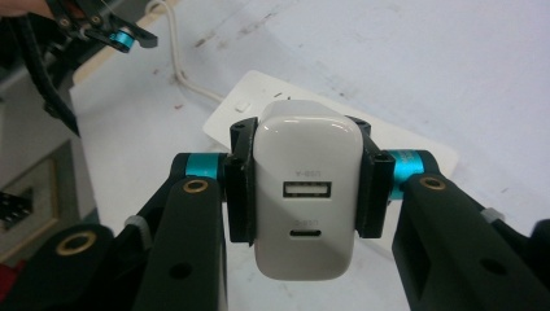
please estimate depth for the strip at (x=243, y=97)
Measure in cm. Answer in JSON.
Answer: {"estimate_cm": 28.9}
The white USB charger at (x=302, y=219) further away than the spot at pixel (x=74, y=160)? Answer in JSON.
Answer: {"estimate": false}
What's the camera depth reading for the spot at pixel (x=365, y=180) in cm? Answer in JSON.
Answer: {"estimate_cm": 8.8}
